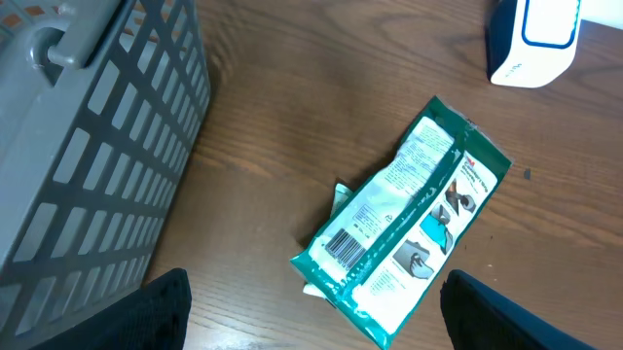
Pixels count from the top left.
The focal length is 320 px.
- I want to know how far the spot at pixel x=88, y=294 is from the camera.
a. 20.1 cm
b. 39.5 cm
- a
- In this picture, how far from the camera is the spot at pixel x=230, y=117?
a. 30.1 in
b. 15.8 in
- b
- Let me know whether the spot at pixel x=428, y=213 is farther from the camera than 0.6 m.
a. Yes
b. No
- b
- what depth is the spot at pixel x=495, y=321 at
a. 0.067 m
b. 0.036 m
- a
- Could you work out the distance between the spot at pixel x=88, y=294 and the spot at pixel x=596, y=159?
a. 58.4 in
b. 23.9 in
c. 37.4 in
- b
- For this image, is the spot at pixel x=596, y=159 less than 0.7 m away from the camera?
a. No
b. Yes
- b
